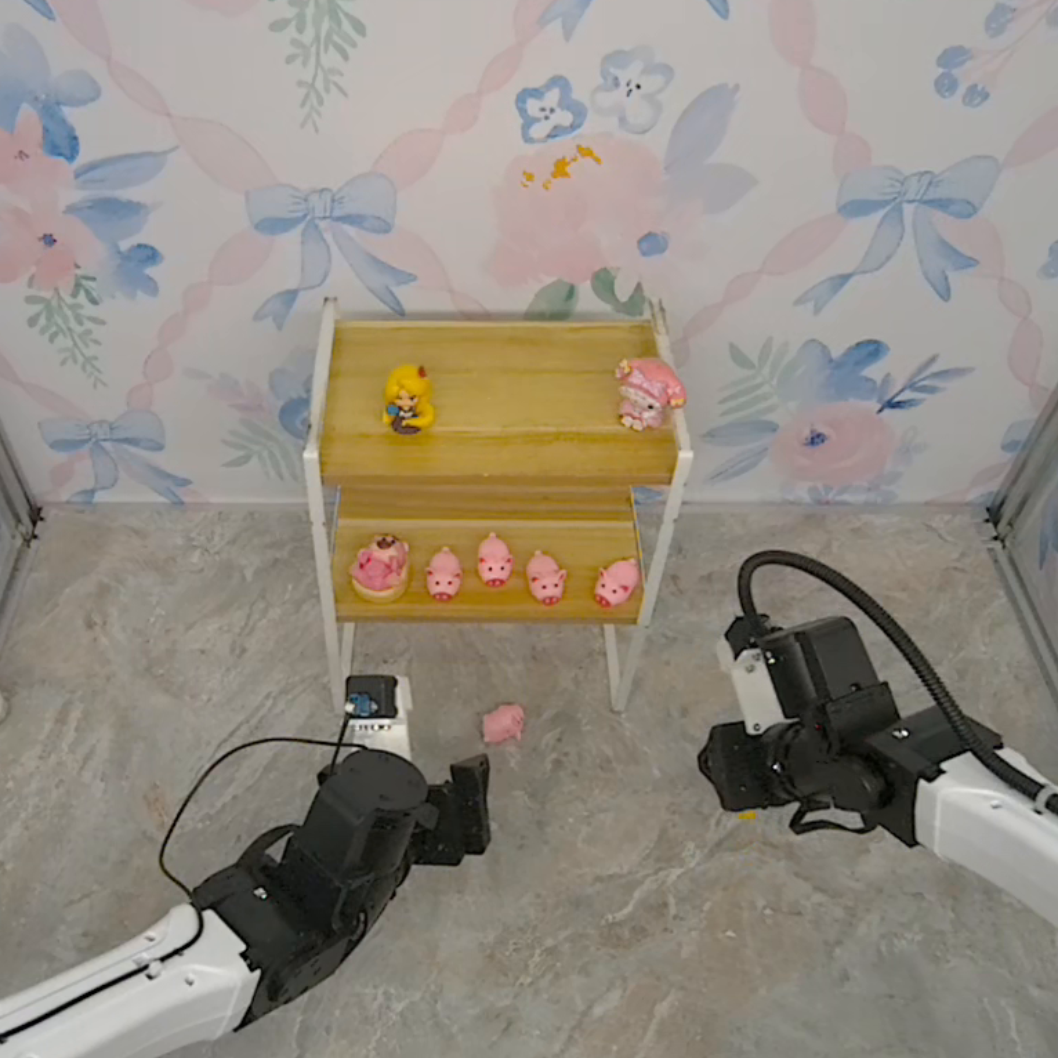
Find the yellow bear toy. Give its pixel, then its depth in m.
(408, 386), 0.787 m
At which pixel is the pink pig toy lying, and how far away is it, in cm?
(546, 580), 92.8 cm
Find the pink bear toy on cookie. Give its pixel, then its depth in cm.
(379, 571), 92.4 cm
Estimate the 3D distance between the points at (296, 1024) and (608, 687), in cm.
45.1
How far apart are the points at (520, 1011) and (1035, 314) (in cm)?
86.8
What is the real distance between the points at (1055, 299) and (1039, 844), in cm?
73.9
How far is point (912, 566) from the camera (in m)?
1.188
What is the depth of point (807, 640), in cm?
68.6
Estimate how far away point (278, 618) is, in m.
1.135
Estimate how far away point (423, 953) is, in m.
0.899
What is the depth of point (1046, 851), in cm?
53.2
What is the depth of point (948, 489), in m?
1.258
